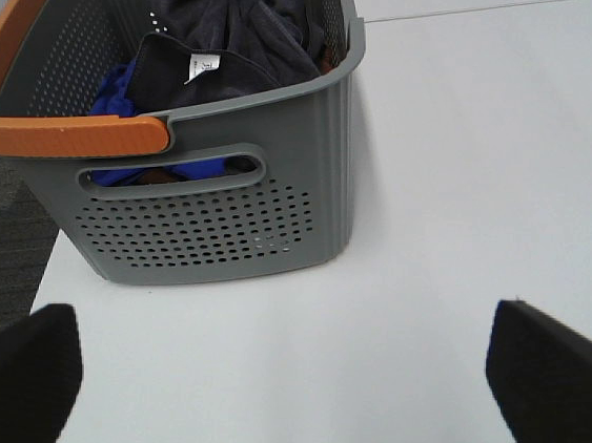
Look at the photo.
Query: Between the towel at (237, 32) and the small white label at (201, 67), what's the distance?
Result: 9.1 centimetres
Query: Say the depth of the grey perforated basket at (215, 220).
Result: 37.1 centimetres
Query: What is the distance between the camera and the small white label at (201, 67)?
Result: 44.3 centimetres
